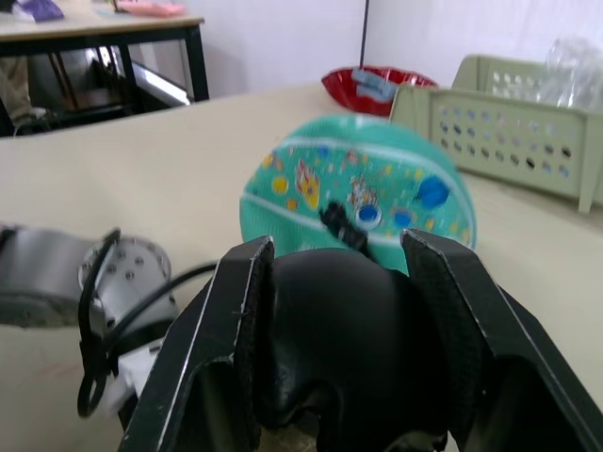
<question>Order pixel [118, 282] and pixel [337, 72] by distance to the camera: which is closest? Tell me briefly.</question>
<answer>Pixel [118, 282], it seems.</answer>
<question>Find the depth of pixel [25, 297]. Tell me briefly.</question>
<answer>Its depth is about 23.0cm.</answer>
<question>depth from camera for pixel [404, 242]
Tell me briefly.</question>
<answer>9.4cm, roughly.</answer>
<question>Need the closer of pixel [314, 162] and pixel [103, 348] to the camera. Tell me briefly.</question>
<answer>Looks like pixel [103, 348].</answer>
